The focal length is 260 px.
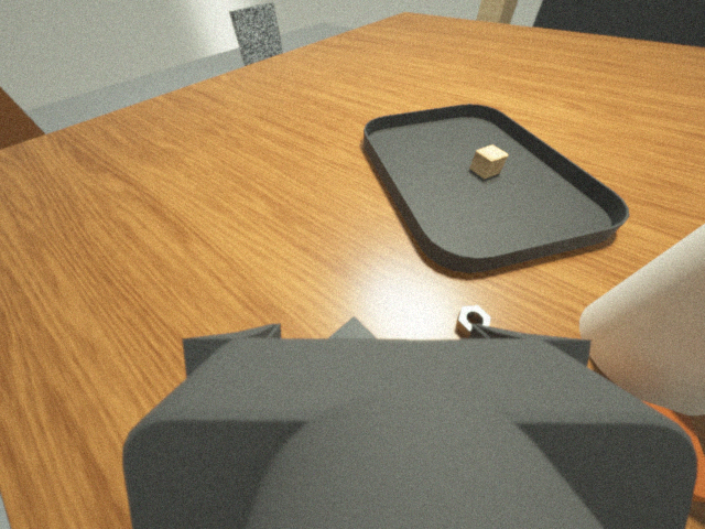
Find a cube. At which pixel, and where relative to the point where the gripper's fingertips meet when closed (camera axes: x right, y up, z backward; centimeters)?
(488,161), offset (13.3, 14.8, -14.0)

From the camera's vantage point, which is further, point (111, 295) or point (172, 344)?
point (111, 295)

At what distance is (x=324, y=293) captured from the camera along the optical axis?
212 mm

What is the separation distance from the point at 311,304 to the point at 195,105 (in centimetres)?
45.1

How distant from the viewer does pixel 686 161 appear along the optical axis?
310mm

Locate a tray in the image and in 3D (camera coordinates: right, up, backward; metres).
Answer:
(494, 203), at (0.145, 0.063, -0.269)

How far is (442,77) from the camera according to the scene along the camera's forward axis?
1.618 ft

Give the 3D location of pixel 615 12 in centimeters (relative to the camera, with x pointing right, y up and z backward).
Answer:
(150.1, 143.9, -149.9)

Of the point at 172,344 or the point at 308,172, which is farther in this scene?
the point at 308,172

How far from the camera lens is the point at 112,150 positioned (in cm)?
36.0

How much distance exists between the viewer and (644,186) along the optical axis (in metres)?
0.283

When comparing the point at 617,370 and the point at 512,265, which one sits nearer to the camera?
the point at 617,370

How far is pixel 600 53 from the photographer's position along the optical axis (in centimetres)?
55.4

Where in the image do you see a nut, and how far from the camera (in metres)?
[473, 314], 0.192 metres

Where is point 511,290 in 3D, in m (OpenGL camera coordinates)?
(0.127, -0.021, -0.209)

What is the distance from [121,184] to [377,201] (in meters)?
0.303

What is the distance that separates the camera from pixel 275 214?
272mm

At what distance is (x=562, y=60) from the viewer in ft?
1.756

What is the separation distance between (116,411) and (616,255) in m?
0.395

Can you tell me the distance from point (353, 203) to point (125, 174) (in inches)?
11.34
